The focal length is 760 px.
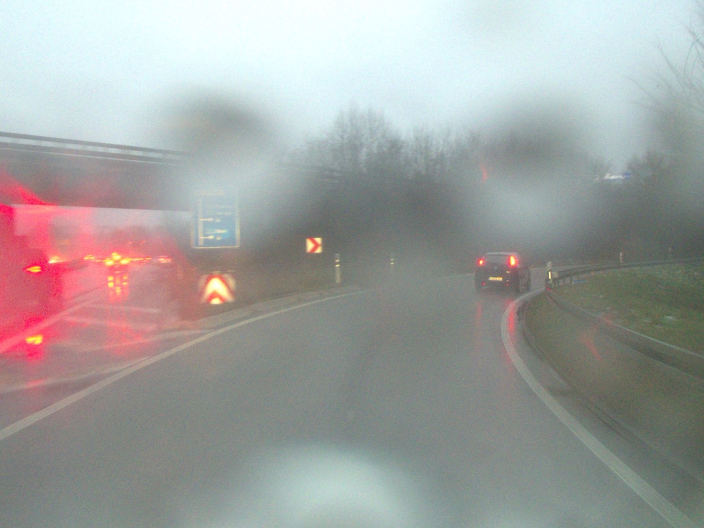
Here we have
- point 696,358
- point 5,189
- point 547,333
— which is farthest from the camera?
point 5,189

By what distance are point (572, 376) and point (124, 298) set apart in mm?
11357

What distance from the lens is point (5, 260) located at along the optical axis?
2080 centimetres

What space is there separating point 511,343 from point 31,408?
28.2ft

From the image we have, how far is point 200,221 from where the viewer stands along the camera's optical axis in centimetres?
4101

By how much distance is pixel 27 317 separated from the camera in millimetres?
20827

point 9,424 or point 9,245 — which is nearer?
point 9,424

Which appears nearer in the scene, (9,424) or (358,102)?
(9,424)

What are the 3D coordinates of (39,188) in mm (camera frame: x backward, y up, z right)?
(-41519, 3973, -17238)

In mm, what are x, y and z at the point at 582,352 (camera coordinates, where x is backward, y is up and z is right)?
(-10958, -1216, 3328)

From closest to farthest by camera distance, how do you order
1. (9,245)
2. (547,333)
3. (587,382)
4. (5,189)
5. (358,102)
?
(587,382), (547,333), (9,245), (358,102), (5,189)

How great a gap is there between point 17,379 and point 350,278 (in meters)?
17.6

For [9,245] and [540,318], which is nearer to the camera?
[540,318]

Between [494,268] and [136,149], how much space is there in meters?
21.6

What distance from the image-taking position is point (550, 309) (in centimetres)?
1789

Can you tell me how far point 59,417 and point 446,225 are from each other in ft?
157

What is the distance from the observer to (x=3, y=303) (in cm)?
2070

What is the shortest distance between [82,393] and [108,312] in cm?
1020

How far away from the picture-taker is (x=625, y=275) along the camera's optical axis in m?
32.5

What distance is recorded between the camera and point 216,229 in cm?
4116

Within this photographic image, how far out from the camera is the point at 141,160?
40.1 meters

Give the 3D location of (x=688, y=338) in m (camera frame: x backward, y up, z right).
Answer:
(-6.05, -0.57, 2.68)

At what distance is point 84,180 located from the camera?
43.7 metres
